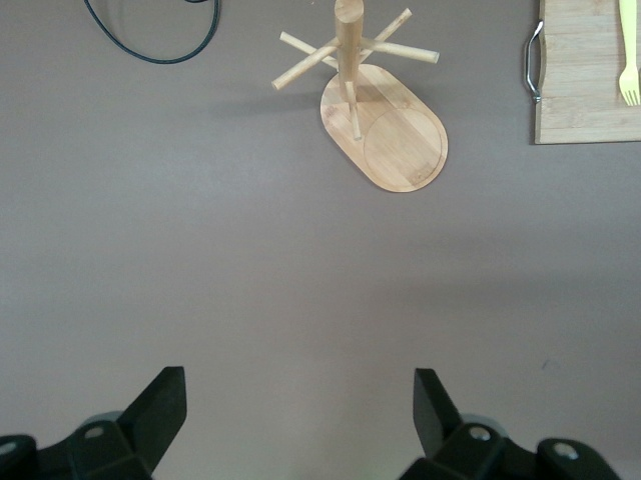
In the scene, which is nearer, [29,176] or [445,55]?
[445,55]

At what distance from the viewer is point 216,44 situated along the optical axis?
60.4 cm

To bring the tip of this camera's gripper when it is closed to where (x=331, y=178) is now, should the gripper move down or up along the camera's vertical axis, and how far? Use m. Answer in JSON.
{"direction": "up", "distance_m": 0.167}

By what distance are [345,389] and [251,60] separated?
0.561 meters

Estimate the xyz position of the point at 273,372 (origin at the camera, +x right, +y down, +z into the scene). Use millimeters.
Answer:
(-86, 221, 667)

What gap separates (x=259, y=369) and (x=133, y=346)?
226mm

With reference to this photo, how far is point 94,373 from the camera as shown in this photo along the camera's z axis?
68.6 centimetres

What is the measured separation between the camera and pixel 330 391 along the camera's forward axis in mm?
666

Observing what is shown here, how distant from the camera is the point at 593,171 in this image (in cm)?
59.6

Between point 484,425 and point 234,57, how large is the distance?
0.627m

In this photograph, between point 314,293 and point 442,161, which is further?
point 314,293

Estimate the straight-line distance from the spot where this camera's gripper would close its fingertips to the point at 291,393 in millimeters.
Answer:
545

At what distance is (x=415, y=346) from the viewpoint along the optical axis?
2.124ft

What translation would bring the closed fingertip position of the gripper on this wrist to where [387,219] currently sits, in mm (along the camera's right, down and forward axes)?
(112, -102, 459)

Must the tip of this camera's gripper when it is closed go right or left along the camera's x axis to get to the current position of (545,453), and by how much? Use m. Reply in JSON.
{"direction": "right", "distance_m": 0.067}

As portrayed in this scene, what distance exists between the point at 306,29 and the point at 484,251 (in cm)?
44.5

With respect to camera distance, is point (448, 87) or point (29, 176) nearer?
point (448, 87)

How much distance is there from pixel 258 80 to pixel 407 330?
1.539 feet

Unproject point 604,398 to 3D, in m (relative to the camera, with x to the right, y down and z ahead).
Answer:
(0.467, 0.257, 0.641)

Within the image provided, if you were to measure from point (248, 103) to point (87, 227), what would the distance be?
34.4 cm

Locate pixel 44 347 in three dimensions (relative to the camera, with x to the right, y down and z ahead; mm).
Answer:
(-496, 184, 684)

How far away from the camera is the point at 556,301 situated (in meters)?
0.625

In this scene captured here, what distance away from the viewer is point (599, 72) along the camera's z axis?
56.2 centimetres

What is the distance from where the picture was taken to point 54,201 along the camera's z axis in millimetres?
649

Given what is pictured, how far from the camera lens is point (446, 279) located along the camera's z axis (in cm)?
63.0
